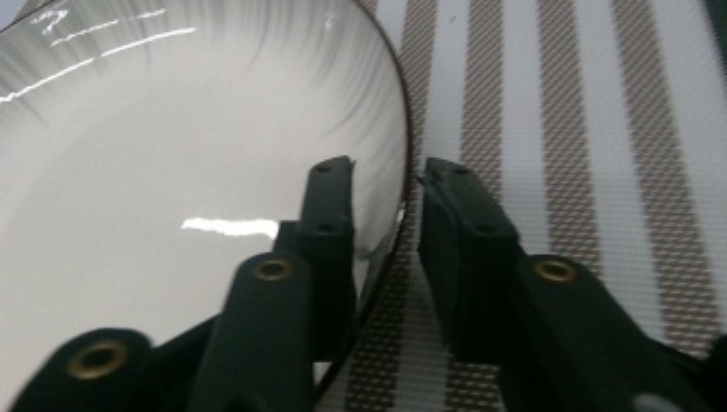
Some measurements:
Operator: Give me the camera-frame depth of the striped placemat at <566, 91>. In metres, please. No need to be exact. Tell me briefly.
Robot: Roughly 0.14 metres.
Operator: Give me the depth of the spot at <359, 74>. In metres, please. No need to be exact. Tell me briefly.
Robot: Roughly 0.12 metres.
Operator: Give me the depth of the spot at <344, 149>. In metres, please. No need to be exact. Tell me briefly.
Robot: Roughly 0.13 metres.
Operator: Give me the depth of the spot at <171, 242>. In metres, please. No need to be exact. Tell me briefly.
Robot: Roughly 0.14 metres.
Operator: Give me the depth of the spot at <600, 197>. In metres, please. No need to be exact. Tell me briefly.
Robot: Roughly 0.12 metres.
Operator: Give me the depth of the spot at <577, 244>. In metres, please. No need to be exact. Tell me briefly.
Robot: Roughly 0.12 metres.
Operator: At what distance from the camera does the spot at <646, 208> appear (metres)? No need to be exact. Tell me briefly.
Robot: It's about 0.12 metres away.
